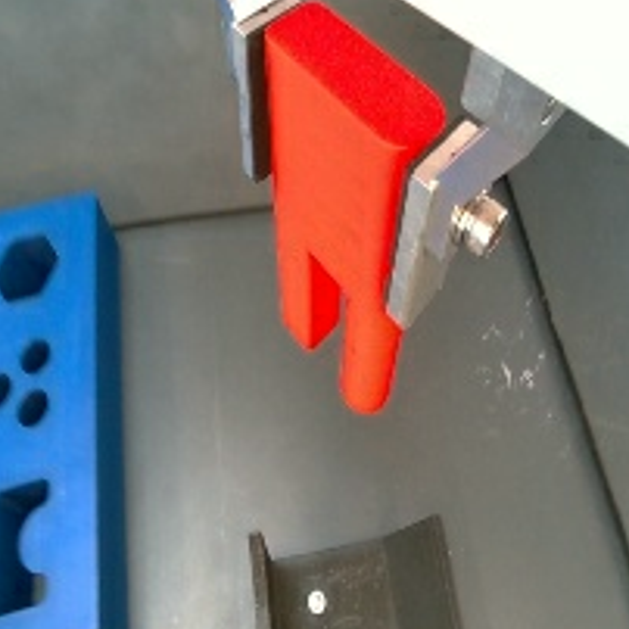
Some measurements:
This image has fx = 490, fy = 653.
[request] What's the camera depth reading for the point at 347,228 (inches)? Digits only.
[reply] 5.4
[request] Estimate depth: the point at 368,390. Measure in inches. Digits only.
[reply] 7.0
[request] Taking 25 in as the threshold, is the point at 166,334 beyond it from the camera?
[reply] no
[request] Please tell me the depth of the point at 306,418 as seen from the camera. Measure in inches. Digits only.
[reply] 13.3
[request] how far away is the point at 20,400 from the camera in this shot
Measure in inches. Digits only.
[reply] 11.3
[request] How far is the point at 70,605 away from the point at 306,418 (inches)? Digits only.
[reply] 6.4
